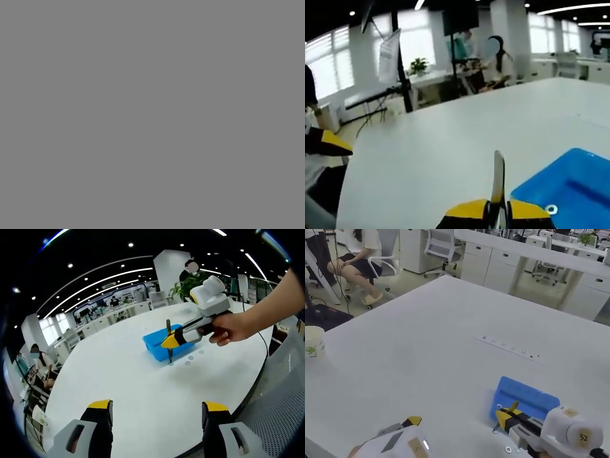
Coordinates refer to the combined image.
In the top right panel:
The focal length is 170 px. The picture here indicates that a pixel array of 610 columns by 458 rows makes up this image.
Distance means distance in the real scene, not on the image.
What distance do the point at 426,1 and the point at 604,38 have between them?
5410 millimetres

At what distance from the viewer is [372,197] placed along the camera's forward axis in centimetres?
24.3

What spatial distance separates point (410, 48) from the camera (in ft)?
13.87

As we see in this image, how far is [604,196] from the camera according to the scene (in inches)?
5.30

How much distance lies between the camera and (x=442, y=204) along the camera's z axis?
0.21 m

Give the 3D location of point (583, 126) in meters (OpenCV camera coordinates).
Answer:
(0.295, 0.027, 0.322)

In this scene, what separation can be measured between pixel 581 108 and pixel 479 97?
42.6 centimetres

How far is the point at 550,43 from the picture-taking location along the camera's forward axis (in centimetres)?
484.7

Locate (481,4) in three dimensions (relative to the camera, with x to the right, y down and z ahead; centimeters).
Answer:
(54.1, -329.4, 432.0)

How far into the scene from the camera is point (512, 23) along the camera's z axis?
3726mm

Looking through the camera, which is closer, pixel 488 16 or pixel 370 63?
pixel 370 63

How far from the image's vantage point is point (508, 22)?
3680 millimetres

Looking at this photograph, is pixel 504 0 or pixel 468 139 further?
pixel 504 0

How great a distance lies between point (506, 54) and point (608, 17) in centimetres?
495.2

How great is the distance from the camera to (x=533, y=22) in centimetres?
459.1

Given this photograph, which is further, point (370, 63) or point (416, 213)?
point (370, 63)

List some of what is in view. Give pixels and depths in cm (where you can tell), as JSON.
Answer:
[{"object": "tweezers", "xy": [498, 181]}, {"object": "container", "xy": [607, 214], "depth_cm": 11.4}]

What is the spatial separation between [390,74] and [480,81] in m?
1.89
